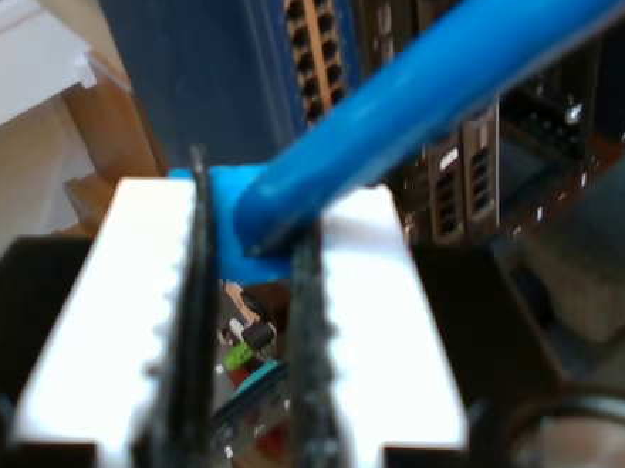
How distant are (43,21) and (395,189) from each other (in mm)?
2955

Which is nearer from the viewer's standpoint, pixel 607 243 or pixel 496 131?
pixel 496 131

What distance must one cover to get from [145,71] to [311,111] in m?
0.171

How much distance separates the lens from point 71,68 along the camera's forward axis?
334.1cm

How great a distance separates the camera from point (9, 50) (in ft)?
10.230

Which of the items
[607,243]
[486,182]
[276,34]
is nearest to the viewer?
[276,34]

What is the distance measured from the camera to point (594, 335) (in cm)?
124.1

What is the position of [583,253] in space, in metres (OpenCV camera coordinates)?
(0.362, 0.025, 1.183)

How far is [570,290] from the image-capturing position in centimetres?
121.1

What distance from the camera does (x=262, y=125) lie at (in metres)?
0.461

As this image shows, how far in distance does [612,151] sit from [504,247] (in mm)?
136

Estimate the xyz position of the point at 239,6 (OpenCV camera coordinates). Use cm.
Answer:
(-3.4, -10.7, 40.3)

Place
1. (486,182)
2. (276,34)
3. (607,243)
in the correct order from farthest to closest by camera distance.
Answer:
(607,243) > (486,182) > (276,34)

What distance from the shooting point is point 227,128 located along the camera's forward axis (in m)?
0.504

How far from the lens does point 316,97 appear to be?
1.427 feet

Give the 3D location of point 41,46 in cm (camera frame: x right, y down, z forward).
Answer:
(-101.4, -70.6, 320.1)

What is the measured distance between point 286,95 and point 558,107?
0.996ft

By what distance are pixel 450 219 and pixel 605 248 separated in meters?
0.713

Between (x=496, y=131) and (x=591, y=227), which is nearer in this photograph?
(x=496, y=131)

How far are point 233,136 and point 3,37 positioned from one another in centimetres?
286.3

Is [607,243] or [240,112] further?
[607,243]

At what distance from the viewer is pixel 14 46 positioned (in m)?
3.126

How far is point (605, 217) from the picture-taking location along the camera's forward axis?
3.969 ft
